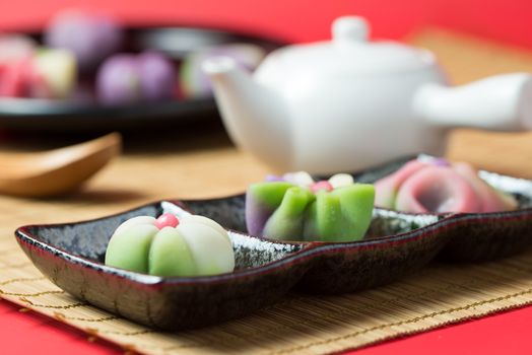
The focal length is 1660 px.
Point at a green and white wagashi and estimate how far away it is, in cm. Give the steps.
Pixel: (172, 246)
Edges: (109, 243), (231, 249)
Span in pixels = √((231 − 109)² + (249 − 243)²) = 122 px
Physical span ≈ 4.1 cm
Depth = focal length × physical span / span in pixels = 1660 × 4.1 / 122 = 55.8 cm
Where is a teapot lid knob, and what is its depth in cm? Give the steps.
Pixel: (350, 29)
Edges: (332, 30), (369, 28)
Span in pixels = √((369 − 332)² + (30 − 28)²) = 37 px
Physical span ≈ 1.6 cm
Depth = focal length × physical span / span in pixels = 1660 × 1.6 / 37 = 71.8 cm
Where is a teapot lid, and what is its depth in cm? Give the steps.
Pixel: (350, 53)
Edges: (265, 61), (429, 53)
Span in pixels = √((429 − 265)² + (61 − 53)²) = 164 px
Physical span ≈ 7.3 cm
Depth = focal length × physical span / span in pixels = 1660 × 7.3 / 164 = 73.9 cm
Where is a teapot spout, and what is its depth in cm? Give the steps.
Pixel: (251, 112)
Edges: (212, 58), (288, 165)
Span in pixels = √((288 − 212)² + (165 − 58)²) = 131 px
Physical span ≈ 5.7 cm
Depth = focal length × physical span / span in pixels = 1660 × 5.7 / 131 = 72.2 cm
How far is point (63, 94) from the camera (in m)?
0.846
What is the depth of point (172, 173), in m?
0.782
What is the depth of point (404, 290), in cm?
60.0
